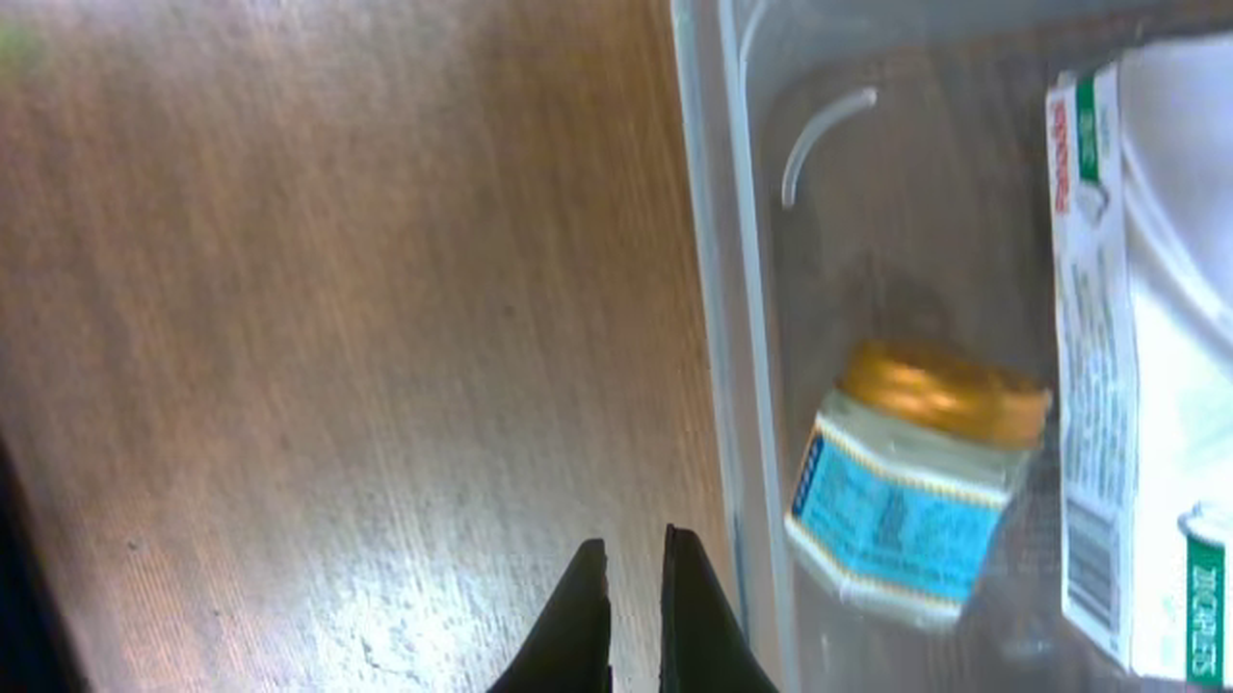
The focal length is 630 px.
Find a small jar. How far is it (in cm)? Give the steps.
Location: (921, 445)
Endpoints: (864, 609), (953, 355)
Apparent span = sqrt((953 - 864)^2 + (609 - 355)^2) = 269 px
True span ≈ 5.6 cm
Depth = focal length * true span / apparent span = 630 * 5.6 / 269 = 13.1 cm
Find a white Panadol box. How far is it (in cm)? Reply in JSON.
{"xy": [1141, 114], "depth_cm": 11.0}
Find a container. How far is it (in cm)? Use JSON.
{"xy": [900, 251], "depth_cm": 15.3}
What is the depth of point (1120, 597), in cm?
12.5
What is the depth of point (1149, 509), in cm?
12.0
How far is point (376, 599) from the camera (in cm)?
19.8
